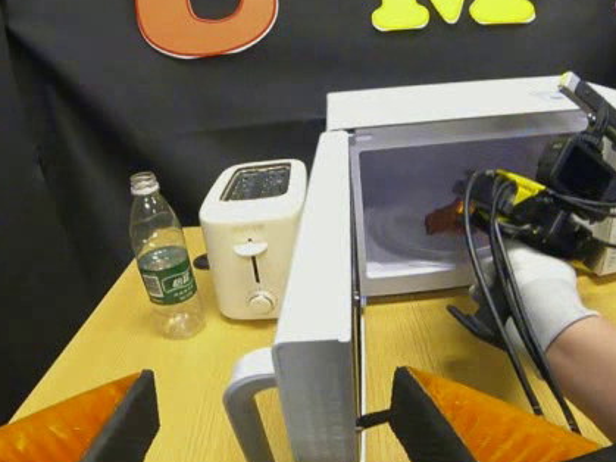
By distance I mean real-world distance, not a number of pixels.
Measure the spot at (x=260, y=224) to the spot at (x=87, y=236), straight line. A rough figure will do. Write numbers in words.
fifty-six centimetres
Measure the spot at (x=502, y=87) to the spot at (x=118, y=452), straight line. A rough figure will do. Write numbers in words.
sixty-five centimetres
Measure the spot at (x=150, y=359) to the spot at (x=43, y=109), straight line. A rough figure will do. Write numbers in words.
sixty centimetres
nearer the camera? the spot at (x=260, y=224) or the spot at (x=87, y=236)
the spot at (x=260, y=224)
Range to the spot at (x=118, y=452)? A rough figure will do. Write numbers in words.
eleven centimetres
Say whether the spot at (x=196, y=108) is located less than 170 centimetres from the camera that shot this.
yes
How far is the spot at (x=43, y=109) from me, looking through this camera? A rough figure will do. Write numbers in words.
seventy-six centimetres
